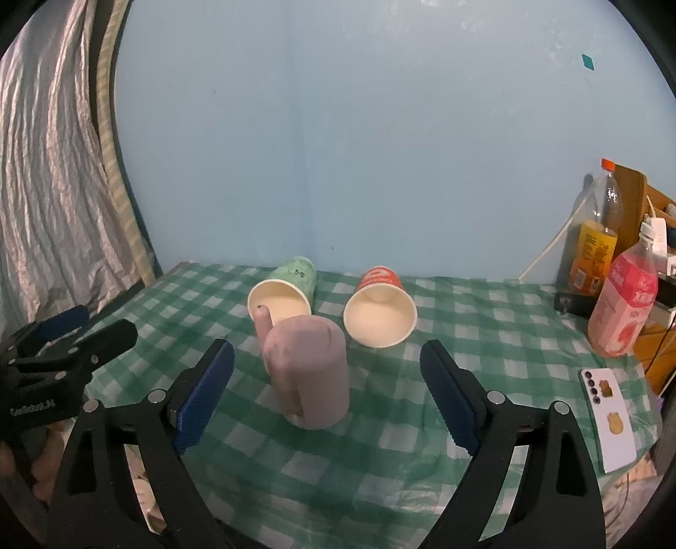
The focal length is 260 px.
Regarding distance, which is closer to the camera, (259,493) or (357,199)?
(259,493)

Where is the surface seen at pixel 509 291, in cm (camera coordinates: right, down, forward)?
(32.4, 3.0, 38.5)

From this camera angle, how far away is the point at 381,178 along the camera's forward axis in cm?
40.6

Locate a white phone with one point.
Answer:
(608,427)

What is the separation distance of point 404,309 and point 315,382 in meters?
0.169

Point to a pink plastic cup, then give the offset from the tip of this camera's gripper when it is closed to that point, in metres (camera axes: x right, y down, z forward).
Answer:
(311, 376), offset (-0.013, 0.039, 0.054)

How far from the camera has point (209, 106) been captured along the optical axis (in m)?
0.409

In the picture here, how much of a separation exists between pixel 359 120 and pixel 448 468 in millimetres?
469

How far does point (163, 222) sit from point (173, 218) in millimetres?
49

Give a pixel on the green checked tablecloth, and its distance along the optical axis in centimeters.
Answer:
[379, 444], 20.0 centimeters

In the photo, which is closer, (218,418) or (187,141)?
(218,418)

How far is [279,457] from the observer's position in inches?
7.60

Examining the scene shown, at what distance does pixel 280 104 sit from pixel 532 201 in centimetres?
47.2

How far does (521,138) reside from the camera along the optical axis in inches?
11.64

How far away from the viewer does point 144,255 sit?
1.908 ft

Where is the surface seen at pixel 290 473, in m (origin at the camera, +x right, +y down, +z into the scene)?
(-0.033, 0.174, 0.179)

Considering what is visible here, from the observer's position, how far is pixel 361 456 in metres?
0.190

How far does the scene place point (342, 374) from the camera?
7.99 inches

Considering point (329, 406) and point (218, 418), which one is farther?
point (218, 418)

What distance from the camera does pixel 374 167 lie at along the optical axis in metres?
0.400
